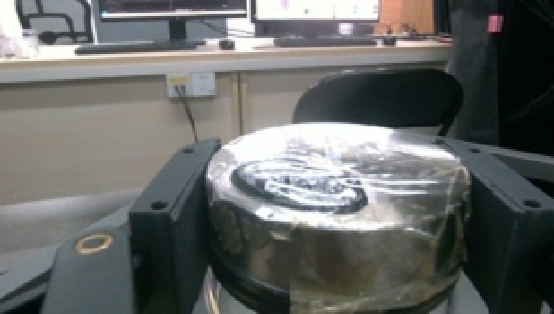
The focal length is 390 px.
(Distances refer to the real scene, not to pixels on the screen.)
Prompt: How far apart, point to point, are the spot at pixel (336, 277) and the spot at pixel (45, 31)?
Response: That's roughly 2.58 meters.

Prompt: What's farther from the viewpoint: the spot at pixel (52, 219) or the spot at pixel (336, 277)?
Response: It's the spot at pixel (52, 219).

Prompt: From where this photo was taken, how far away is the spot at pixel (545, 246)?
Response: Its depth is about 0.07 meters.

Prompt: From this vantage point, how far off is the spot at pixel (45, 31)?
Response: Approximately 2.17 meters.

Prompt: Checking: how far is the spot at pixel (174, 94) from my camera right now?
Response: I'd estimate 1.41 meters.

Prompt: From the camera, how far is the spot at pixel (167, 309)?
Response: It's about 0.07 meters away.

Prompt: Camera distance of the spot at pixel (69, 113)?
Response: Looks like 1.35 meters.

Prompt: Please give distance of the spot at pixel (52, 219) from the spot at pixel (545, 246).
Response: Close to 1.97 meters.

